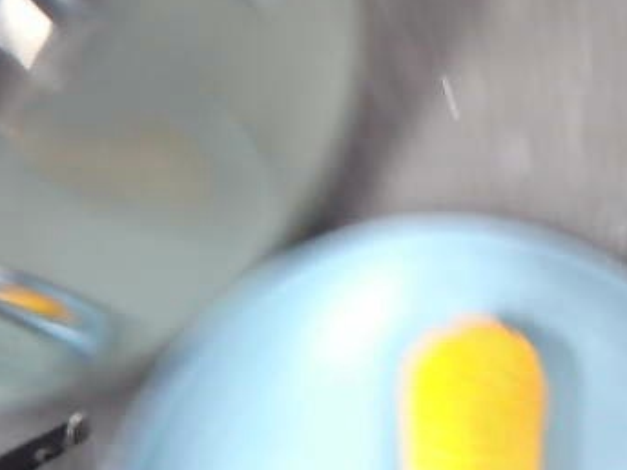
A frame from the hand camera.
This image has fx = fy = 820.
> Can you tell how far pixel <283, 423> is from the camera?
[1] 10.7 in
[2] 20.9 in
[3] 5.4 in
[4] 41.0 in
1
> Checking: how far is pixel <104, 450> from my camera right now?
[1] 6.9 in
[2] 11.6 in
2
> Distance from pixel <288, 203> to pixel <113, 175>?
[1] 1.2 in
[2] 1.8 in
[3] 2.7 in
3
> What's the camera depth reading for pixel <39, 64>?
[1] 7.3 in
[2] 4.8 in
1
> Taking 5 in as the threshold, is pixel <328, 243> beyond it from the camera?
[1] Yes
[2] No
1
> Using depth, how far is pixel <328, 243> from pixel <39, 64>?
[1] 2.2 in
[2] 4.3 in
2
